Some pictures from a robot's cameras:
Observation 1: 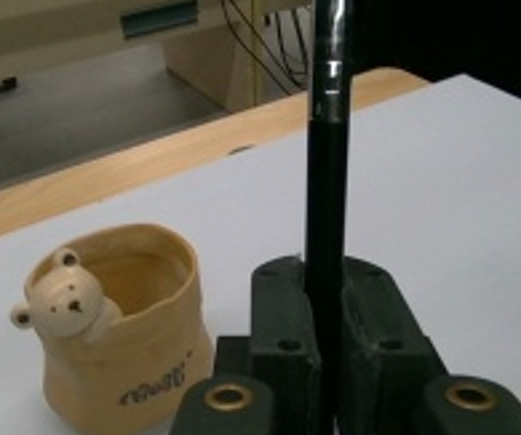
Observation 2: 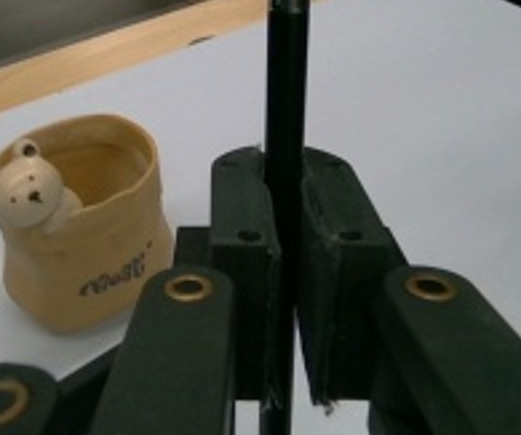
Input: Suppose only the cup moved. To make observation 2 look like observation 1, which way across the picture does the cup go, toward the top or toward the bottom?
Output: toward the bottom
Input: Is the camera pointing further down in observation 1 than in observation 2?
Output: no
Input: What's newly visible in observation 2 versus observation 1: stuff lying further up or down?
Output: down
